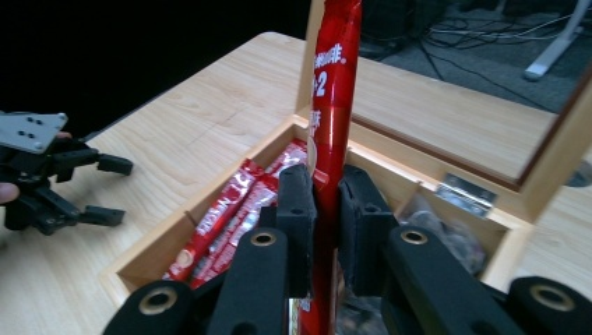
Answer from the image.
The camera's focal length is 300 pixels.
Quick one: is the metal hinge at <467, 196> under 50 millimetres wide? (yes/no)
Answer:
Yes
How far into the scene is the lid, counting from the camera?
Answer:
375 millimetres
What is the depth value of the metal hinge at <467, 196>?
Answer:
231 millimetres
